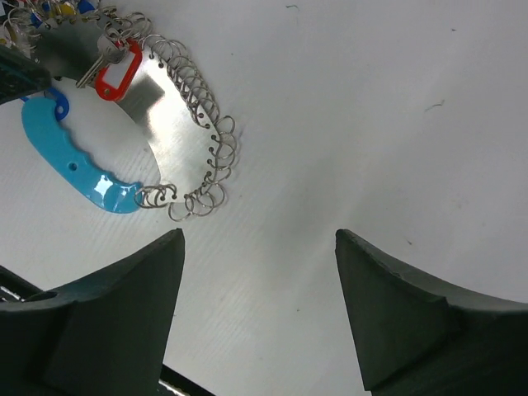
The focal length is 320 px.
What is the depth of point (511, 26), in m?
0.246
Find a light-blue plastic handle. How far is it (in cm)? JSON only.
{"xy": [97, 185], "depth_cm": 25.6}
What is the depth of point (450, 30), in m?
0.246
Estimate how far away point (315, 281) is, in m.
0.269
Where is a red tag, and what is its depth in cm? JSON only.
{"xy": [114, 78], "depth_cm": 24.4}
